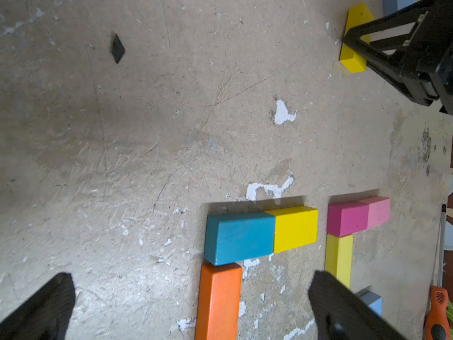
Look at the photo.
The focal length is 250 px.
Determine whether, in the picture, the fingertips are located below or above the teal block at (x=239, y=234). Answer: Below.
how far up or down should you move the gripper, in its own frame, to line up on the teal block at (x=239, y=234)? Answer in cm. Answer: Down by 4.8 cm.
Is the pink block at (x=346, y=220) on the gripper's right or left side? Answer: Right.
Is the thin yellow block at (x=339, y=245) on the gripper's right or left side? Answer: Right.
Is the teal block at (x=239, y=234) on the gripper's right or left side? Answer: Right.
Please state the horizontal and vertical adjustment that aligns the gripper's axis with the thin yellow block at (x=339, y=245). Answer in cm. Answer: Right by 15.2 cm and down by 11.7 cm.
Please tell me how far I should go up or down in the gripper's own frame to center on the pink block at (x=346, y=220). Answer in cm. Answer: Down by 9.8 cm.
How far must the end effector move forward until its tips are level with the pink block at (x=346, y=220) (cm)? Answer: 14.1 cm.
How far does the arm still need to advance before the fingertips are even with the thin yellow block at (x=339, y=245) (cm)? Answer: 12.8 cm.
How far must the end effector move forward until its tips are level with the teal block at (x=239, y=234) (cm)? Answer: 7.4 cm.
